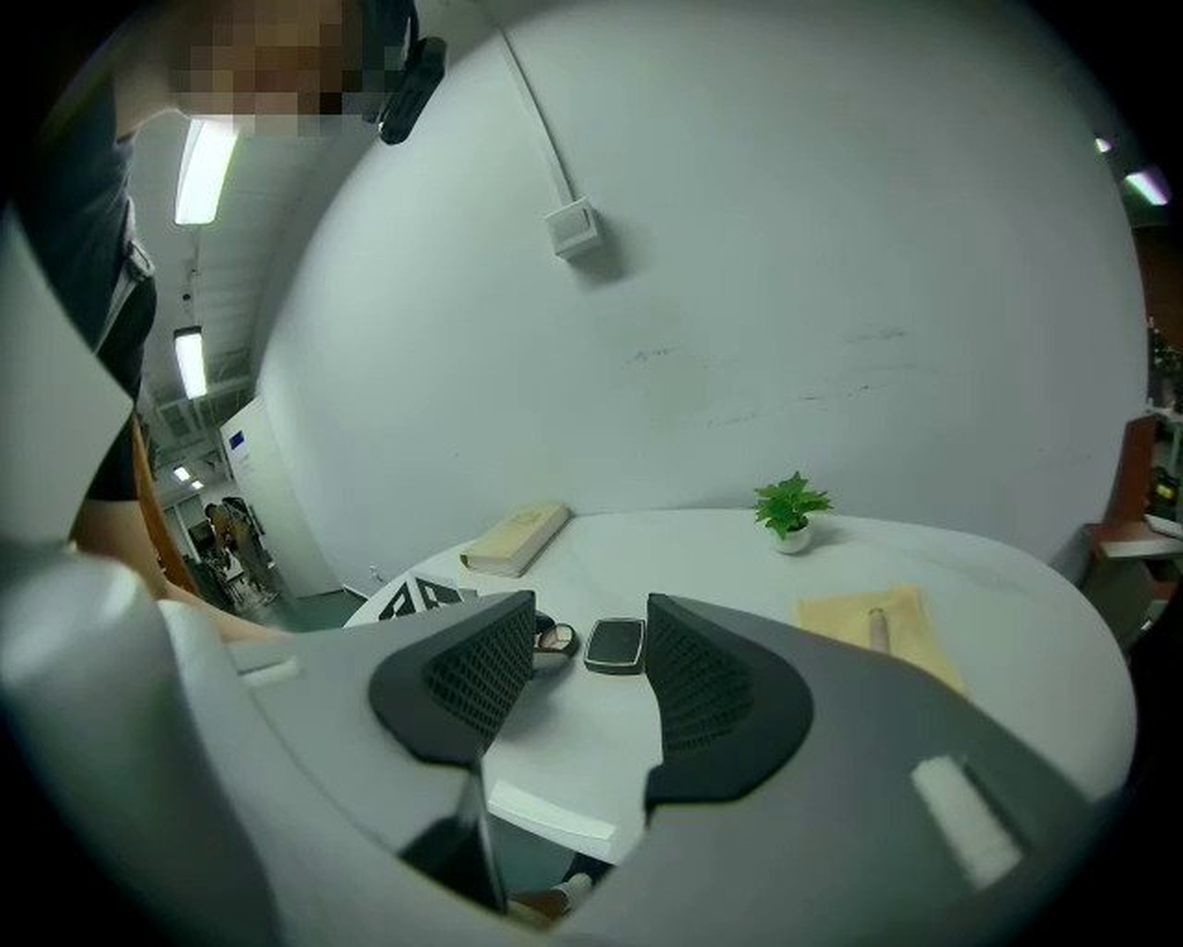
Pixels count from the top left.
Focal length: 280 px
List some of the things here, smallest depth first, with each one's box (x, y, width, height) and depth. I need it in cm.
black and white card: [379, 579, 42, 41], 19.8 cm
black and white card: [412, 573, 52, 37], 21.8 cm
black rectangular device: [584, 618, 61, 57], 28.0 cm
green potted plant: [752, 472, 80, 83], 33.3 cm
white wall socket box: [545, 198, 58, 61], 40.5 cm
beige book: [460, 503, 109, 74], 50.6 cm

